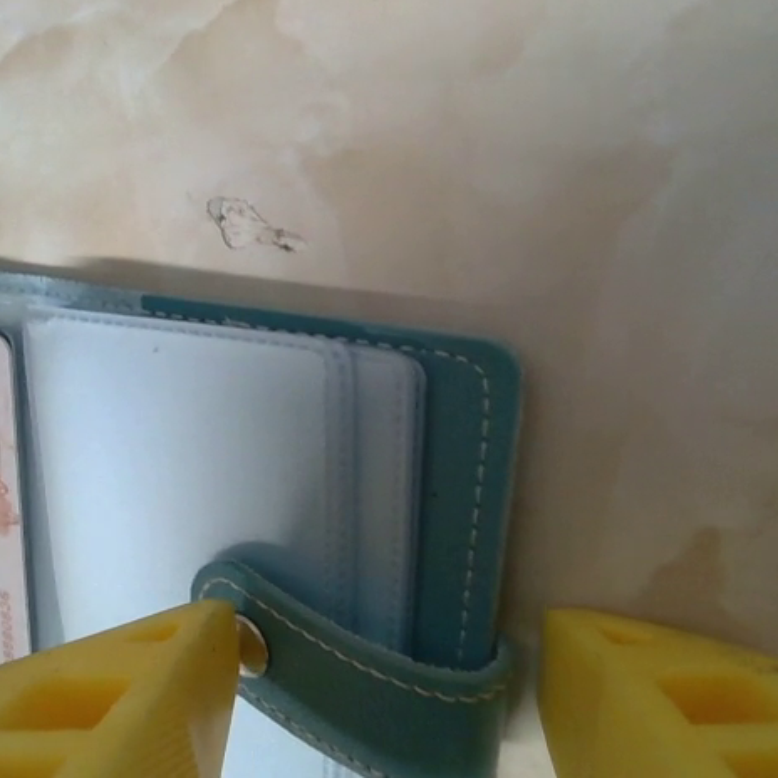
Q1. Is the gripper located left or right of the wallet @ (x=89, y=458) in the camera view?
Options: right | left
A1. right

Q2. Which vertical image direction should the gripper follow to keep its distance from the wallet @ (x=89, y=458)?
Options: up | down
A2. down

